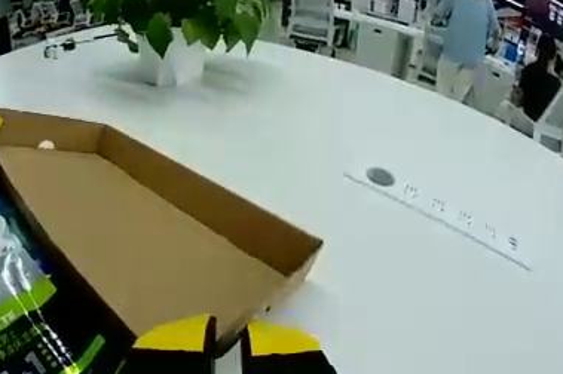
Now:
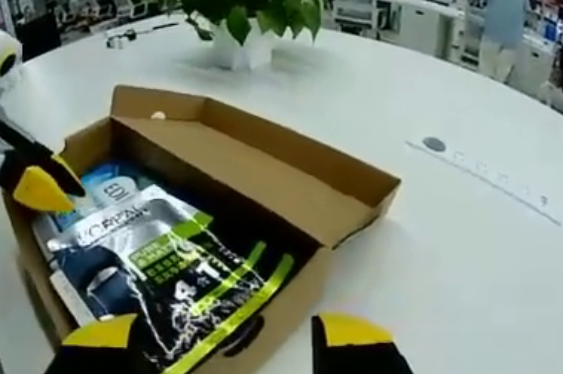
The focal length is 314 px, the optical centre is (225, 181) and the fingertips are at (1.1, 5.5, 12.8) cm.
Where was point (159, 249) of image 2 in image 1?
out of view
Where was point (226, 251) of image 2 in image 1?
[58, 341]
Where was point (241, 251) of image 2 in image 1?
[74, 344]
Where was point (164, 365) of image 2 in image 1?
out of view
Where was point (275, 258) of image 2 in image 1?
[113, 363]
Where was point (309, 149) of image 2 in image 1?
[211, 197]
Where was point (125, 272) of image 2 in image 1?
out of view
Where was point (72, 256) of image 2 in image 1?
out of view
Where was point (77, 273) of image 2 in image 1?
out of view
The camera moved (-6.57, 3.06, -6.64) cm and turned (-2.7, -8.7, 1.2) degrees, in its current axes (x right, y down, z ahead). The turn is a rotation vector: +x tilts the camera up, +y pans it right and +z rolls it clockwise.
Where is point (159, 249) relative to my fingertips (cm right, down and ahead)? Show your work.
In image 1: out of view, so can't triangulate
Estimated depth ≈ 22.2 cm
Right of the camera ≈ -4.9 cm
Down from the camera ≈ 5.0 cm
From the fingertips = (right, down, depth) - fingertips = (-4.9, 5.0, 22.2) - (1.1, 5.5, 12.8) = (-6.0, -0.5, 9.4) cm
Would closing now pinch that exact spot? no
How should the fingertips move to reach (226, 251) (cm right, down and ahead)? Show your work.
In image 1: (58, 341)
Lens distortion: too large to triangulate
Estimated depth ≈ 21.7 cm
Right of the camera = (x - centre x) × depth / focal length = (226 - 225) × 21.7 / 314 = 0.1 cm
Down from the camera = (y - centre y) × depth / focal length = (251 - 181) × 21.7 / 314 = 4.8 cm
From the fingertips = (right, down, depth) - fingertips = (0.1, 4.8, 21.7) - (1.1, 5.5, 12.8) = (-1.0, -0.7, 8.9) cm
Would closing now pinch that exact spot? no
